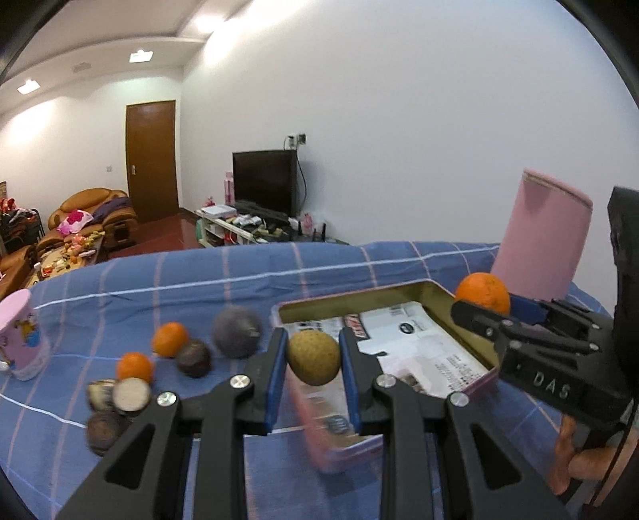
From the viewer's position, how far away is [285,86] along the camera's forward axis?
1.40 metres

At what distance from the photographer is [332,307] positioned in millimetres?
259

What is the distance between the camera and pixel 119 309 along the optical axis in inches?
9.13

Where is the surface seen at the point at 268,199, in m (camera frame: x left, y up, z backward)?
(0.310, 0.525, -1.673)

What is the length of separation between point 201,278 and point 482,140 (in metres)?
1.12

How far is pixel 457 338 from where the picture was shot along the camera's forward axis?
9.66 inches

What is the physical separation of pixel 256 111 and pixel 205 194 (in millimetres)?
1535

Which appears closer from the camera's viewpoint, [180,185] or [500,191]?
[500,191]

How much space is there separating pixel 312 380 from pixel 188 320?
19.9 cm

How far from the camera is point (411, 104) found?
89.5 centimetres

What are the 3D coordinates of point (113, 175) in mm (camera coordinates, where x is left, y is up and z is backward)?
(3121, 1540, -2655)

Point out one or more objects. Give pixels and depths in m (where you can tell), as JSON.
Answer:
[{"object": "pink mug", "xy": [20, 336]}, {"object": "pink tin box", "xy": [475, 386], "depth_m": 0.142}, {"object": "small tan round fruit", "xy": [314, 363], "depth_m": 0.099}, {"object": "blue checked cloth", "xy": [200, 288], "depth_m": 0.262}]

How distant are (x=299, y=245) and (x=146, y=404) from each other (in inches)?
10.03

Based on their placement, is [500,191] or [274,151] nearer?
[500,191]

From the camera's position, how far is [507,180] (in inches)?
27.97

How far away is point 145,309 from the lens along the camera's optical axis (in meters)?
0.24

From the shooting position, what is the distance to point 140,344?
0.702 ft

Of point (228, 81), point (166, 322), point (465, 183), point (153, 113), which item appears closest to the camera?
point (166, 322)
